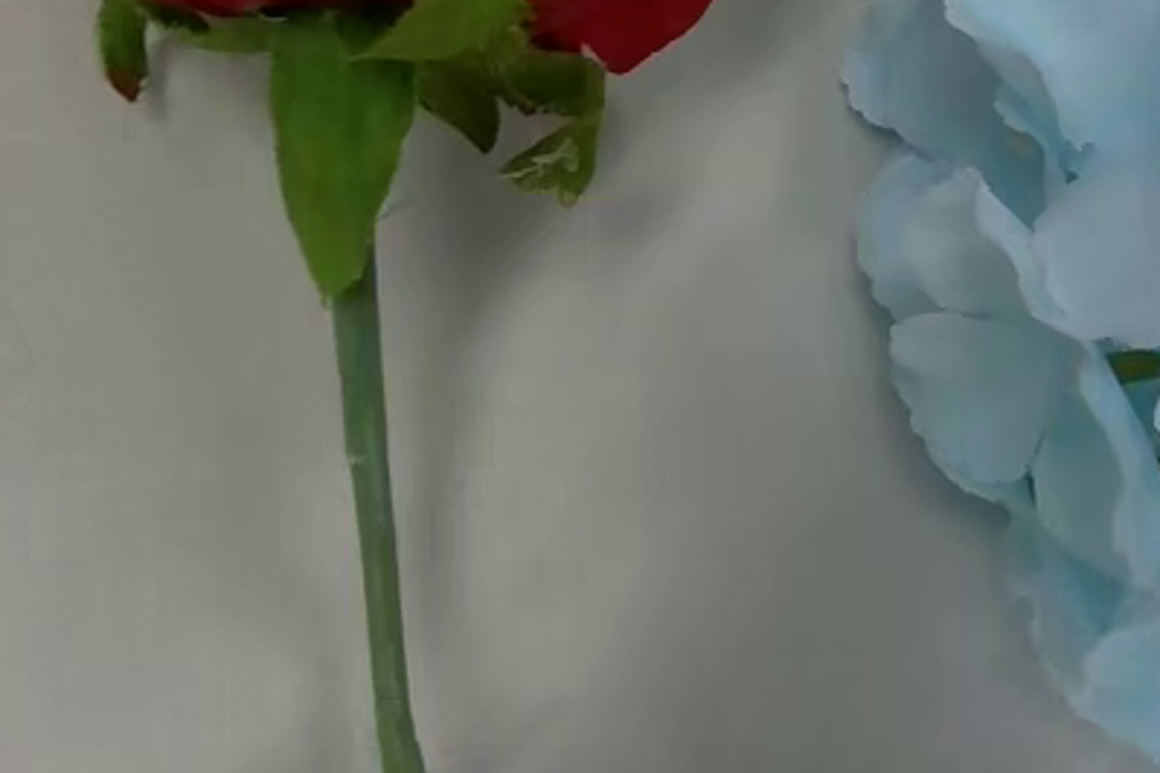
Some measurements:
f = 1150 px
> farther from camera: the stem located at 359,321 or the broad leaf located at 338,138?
I think the stem.
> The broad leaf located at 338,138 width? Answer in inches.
Close to 0.5in.
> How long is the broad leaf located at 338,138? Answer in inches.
It's 1.1in long.
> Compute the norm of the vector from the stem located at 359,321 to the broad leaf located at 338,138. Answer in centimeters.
That's roughly 3.7cm.
